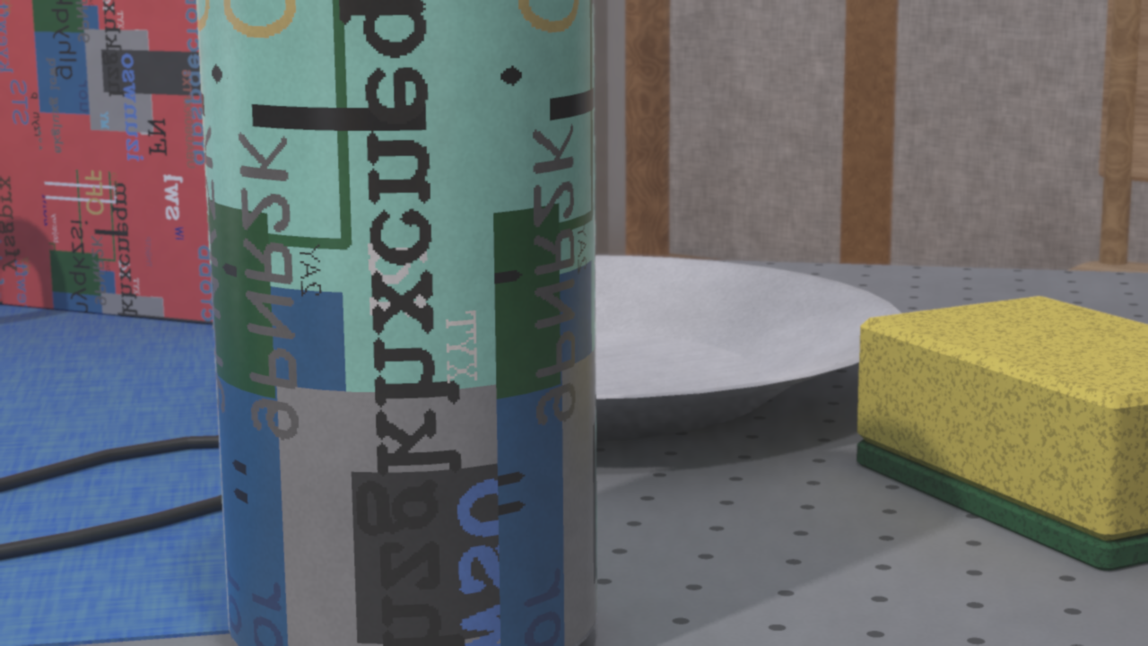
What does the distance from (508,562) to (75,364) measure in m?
0.274

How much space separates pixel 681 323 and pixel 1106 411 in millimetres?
208

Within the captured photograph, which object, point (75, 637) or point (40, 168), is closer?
point (75, 637)

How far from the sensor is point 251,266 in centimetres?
29.8

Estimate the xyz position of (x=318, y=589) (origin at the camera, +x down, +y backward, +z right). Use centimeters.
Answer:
(4.3, -30.3, -4.2)

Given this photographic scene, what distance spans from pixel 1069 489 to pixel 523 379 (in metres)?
0.133

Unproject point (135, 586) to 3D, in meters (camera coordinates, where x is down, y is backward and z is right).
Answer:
(0.052, -0.364, -0.086)

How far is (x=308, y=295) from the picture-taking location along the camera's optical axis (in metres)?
0.292

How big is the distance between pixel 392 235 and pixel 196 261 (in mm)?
315

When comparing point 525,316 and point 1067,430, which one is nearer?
point 525,316

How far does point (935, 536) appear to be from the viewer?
1.283 feet

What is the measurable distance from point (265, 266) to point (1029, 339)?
7.46 inches

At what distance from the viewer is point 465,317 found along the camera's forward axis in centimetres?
29.3

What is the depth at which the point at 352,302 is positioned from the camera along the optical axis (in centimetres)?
29.0

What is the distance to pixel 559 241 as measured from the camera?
11.90 inches

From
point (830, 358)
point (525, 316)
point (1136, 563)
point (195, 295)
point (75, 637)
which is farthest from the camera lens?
point (195, 295)

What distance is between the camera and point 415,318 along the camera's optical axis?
0.954 feet

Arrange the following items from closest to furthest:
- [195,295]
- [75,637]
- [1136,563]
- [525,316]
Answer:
1. [525,316]
2. [75,637]
3. [1136,563]
4. [195,295]

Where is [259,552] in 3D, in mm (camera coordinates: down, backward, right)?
(38, -309, -52)

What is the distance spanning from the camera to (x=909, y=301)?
0.623 meters

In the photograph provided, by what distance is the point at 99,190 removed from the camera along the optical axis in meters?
0.598

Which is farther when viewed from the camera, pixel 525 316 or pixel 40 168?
pixel 40 168

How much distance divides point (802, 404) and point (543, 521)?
199 mm
